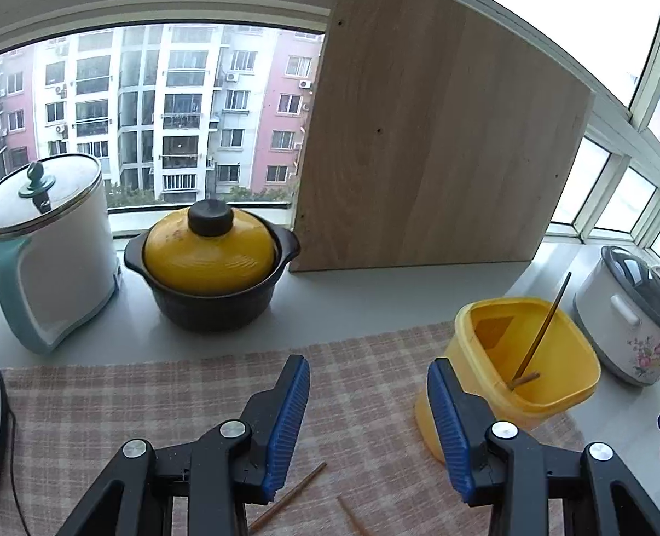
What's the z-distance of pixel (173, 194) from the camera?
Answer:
48.7 cm
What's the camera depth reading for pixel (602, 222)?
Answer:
99.0 cm
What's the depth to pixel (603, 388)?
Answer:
39.0 cm
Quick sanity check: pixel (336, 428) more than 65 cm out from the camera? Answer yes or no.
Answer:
no
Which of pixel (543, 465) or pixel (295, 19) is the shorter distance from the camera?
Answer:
pixel (543, 465)
